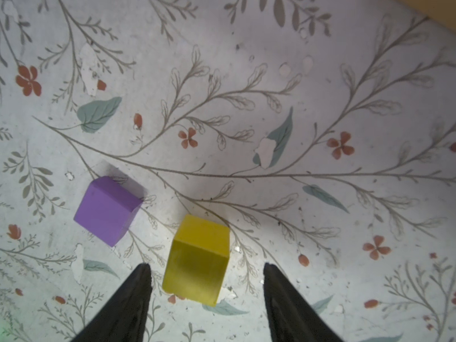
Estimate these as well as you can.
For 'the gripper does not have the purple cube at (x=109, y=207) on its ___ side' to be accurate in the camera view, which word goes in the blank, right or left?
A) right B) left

A

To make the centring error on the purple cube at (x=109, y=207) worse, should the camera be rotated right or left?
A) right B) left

A

